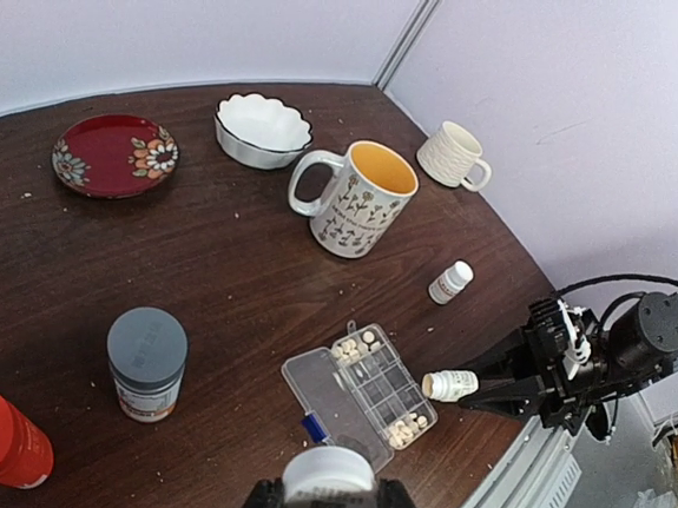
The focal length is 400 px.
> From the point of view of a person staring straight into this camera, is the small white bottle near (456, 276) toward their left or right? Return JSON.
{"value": "left"}
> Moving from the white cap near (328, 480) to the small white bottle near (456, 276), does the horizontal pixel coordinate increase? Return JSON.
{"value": "yes"}
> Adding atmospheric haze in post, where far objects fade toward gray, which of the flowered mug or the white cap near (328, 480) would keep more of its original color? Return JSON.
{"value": "the white cap"}
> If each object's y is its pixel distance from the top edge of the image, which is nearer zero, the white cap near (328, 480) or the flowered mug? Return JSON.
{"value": "the flowered mug"}
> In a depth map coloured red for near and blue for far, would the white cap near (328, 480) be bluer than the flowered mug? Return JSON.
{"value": "no"}
